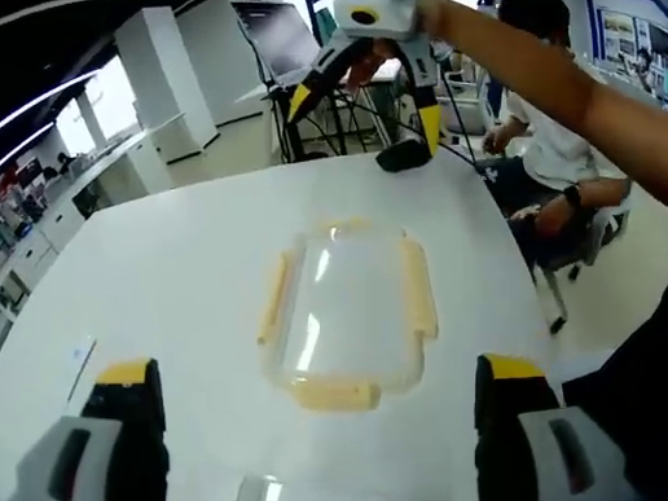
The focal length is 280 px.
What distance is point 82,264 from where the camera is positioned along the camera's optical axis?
18.30 inches

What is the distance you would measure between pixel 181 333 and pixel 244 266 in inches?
4.70

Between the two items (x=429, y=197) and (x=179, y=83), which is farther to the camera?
(x=179, y=83)

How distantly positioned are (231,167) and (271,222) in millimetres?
2628

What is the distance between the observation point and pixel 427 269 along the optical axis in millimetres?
275

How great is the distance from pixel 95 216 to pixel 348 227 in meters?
0.941

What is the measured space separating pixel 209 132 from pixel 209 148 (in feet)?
1.274

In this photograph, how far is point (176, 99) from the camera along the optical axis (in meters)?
2.938

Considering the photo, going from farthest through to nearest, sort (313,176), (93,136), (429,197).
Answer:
(93,136), (313,176), (429,197)

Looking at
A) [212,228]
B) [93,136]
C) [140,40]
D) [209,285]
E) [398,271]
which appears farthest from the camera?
[93,136]

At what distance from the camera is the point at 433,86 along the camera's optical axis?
0.699ft

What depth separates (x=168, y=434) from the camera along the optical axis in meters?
0.183

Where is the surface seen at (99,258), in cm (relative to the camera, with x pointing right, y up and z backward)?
(-54.4, -2.7, -46.1)

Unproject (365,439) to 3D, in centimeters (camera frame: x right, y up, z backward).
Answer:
(2.6, -14.3, -17.0)

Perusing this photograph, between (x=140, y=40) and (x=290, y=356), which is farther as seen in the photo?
(x=140, y=40)

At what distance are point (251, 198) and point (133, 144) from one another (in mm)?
2569

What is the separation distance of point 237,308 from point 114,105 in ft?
18.789

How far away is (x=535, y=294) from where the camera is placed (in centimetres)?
21.9

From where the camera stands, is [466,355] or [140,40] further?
[140,40]

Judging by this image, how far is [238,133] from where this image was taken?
3646 millimetres

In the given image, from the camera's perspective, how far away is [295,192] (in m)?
0.447

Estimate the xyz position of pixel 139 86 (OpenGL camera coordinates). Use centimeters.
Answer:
(-287.3, 242.7, -272.8)

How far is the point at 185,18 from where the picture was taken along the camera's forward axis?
2.839 metres
